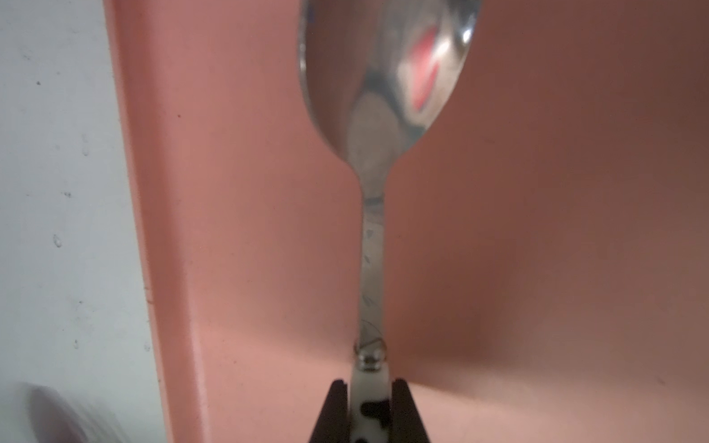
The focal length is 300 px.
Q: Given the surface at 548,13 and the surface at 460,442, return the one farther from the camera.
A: I think the surface at 460,442.
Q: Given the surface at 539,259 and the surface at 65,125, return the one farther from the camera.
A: I think the surface at 65,125.
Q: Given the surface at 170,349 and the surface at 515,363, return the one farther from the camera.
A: I think the surface at 170,349.
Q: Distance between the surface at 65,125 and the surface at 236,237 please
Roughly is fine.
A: Estimated: 3 in.
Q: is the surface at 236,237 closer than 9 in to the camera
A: Yes.
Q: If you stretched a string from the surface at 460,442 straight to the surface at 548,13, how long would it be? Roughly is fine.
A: Looks like 5 in.
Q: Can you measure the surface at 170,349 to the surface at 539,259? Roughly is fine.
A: 5 in or so.
